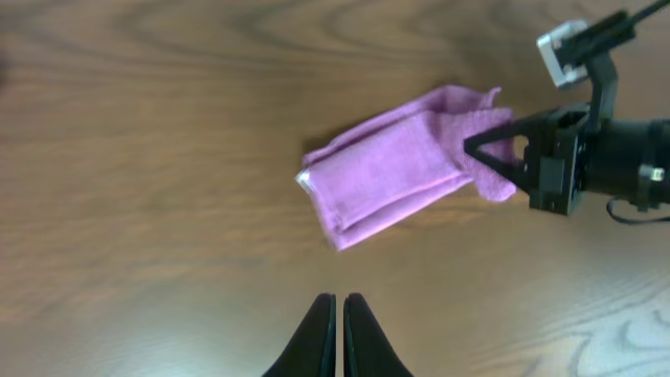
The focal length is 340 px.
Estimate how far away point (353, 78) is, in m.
0.386
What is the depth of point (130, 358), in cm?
28.5
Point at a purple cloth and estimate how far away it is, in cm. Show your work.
Location: (394, 163)
Endpoints: (393, 110), (422, 207)
Span in the image = √((422 - 393)² + (207 - 110)²) = 101 px
Actual span ≈ 11.3 cm
Distance from the camera = focal length · actual span / span in the image = 340 · 11.3 / 101 = 38.0 cm
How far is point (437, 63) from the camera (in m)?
0.424
